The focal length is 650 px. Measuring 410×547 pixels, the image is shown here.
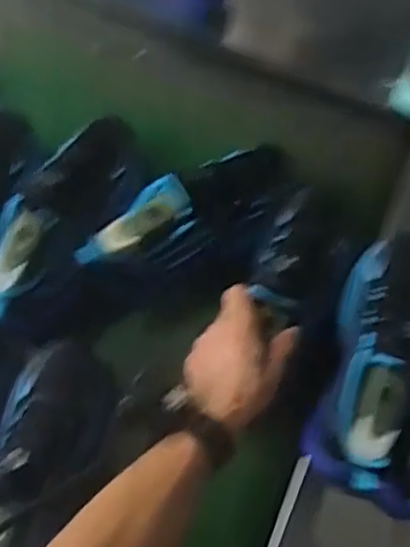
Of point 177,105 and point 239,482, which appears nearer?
point 239,482

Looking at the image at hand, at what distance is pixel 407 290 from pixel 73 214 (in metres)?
0.35

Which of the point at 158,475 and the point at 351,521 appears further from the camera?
the point at 351,521

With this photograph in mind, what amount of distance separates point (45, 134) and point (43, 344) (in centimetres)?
24.1

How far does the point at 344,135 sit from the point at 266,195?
0.413ft

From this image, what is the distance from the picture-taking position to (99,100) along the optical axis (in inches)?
30.89

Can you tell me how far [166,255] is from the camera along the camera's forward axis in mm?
713

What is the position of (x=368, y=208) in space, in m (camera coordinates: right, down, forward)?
(0.187, -0.071, 0.774)

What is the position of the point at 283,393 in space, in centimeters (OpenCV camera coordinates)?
(8.1, 12.4, 65.6)

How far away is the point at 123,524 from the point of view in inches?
15.61

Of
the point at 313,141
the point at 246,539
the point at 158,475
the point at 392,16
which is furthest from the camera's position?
the point at 392,16

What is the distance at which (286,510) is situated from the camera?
2.105 feet

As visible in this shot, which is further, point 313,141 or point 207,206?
point 313,141

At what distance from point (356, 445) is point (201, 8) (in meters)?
0.59

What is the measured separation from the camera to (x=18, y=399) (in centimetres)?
65.2

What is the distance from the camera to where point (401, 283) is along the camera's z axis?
68.5cm

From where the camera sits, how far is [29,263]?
2.107ft

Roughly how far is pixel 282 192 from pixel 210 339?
24.8 centimetres

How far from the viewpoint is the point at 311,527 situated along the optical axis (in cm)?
62.9

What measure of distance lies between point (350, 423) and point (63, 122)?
0.46 m

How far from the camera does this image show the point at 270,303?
0.60m

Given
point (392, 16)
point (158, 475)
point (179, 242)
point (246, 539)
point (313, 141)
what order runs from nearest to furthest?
point (158, 475) → point (246, 539) → point (179, 242) → point (313, 141) → point (392, 16)

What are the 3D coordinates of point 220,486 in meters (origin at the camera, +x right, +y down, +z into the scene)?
(0.015, 0.208, 0.612)
